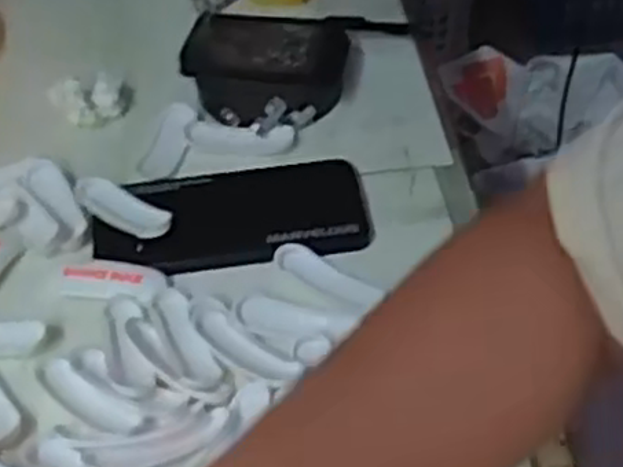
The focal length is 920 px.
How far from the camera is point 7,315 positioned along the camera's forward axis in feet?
1.681

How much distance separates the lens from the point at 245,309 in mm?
497

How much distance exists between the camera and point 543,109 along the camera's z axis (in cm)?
103.2

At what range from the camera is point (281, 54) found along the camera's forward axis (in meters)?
0.628

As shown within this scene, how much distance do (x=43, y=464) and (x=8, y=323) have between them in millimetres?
99

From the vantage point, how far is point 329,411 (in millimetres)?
314

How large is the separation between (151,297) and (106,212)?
70 mm

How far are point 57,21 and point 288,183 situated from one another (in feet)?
0.989

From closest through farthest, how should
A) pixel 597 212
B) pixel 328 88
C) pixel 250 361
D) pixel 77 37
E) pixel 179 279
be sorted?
1. pixel 597 212
2. pixel 250 361
3. pixel 179 279
4. pixel 328 88
5. pixel 77 37

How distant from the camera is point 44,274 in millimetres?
535

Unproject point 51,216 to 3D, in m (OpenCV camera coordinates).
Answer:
(-0.153, -0.009, 0.566)

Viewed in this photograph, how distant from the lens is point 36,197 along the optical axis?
1.897 feet

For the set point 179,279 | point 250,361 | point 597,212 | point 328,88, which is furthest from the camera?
point 328,88

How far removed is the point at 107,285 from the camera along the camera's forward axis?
0.520m

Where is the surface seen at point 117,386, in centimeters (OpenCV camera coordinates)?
(-9.5, 7.6, 45.9)

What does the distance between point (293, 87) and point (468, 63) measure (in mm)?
464

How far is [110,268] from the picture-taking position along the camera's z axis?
52.7 cm

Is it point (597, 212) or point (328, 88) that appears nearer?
point (597, 212)

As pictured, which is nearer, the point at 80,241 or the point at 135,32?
the point at 80,241

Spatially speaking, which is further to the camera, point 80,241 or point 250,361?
point 80,241

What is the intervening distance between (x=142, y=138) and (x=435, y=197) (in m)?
0.205

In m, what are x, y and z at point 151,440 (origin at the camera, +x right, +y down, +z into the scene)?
(-0.077, 0.101, 0.446)

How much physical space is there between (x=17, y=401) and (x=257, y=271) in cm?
14.4
